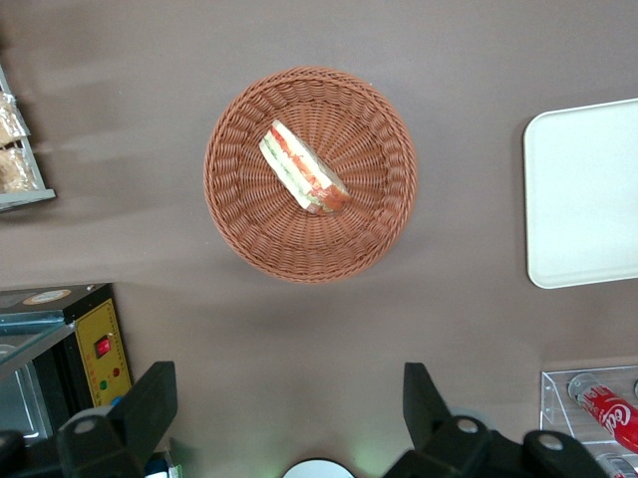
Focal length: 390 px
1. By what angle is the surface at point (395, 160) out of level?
about 63°
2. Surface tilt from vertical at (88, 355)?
about 1°
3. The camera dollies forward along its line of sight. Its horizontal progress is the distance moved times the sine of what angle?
about 13°
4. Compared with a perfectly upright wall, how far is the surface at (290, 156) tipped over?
about 47°
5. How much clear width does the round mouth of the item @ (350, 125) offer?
about 0.274 m
